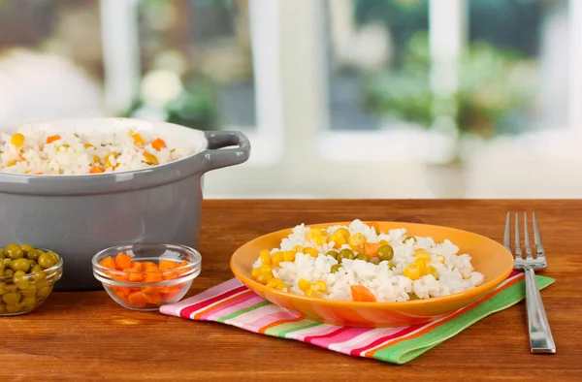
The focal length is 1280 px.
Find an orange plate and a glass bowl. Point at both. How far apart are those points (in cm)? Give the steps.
Orange plate: pixel (384, 311), depth: about 84.7 cm
Glass bowl: pixel (147, 273), depth: about 91.8 cm
Gap across the image: about 16.6 cm
Depth gap = 91.8 - 84.7 = 7.1 cm
Total distance = sqrt(gap across the image^2 + depth gap^2) = sqrt(16.6^2 + 7.1^2) = 18.1 cm
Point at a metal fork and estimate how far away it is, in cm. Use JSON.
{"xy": [532, 289], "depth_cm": 92.5}
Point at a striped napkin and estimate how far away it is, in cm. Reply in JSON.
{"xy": [343, 338], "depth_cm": 85.9}
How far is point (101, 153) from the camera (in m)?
1.024
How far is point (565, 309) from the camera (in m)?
0.916
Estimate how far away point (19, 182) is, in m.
0.953
